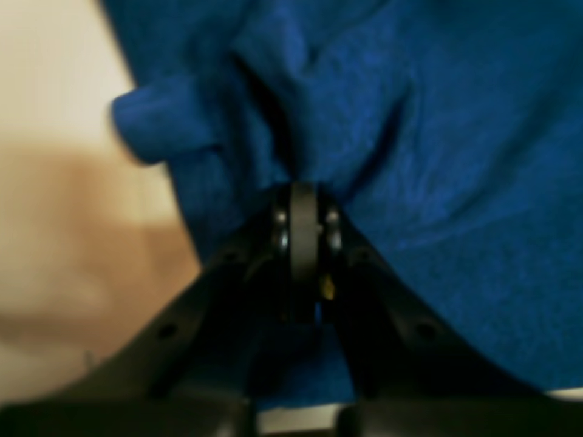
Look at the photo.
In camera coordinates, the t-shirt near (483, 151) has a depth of 4.2 inches.
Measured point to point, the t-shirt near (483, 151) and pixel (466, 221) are 0.9 inches apart.
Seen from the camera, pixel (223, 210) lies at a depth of 5.0 inches.
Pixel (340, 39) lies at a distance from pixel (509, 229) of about 3.3 inches.
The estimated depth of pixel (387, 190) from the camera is 4.3 inches.
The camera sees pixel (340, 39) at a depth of 4.1 inches.
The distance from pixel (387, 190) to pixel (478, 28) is 2.3 inches.
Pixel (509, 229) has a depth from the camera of 4.3 inches.
